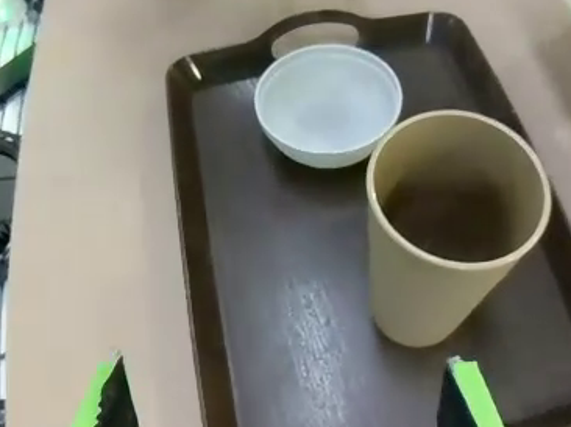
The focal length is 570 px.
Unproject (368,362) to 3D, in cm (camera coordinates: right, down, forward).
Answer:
(5.7, 10.2, 37.6)

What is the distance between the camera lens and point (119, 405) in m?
0.123

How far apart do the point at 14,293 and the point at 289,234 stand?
0.233m

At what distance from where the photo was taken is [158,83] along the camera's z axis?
526 mm

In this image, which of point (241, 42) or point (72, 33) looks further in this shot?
point (72, 33)

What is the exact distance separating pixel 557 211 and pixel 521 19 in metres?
0.246

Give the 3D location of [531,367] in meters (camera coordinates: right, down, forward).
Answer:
(0.172, 0.108, 0.362)

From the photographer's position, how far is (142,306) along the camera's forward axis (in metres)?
0.415

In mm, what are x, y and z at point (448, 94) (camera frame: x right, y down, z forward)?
(146, -107, 485)

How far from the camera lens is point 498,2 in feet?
1.790

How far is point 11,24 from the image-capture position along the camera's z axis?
83.2 centimetres

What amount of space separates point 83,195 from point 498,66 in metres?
0.399

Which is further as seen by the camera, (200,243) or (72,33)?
(72,33)

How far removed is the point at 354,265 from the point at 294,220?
0.197 ft

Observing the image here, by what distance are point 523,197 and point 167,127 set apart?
32.8cm

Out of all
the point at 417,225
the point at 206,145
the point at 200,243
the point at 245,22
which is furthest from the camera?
the point at 245,22

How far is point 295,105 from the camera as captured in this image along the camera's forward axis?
455 mm

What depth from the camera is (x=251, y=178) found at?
1.506 feet

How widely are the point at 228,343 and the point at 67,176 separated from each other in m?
0.219

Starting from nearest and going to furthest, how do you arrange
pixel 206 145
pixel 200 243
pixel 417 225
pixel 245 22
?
1. pixel 417 225
2. pixel 200 243
3. pixel 206 145
4. pixel 245 22

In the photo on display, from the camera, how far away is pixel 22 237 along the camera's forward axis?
455 millimetres

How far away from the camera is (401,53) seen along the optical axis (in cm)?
51.3

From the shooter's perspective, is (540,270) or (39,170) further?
(39,170)
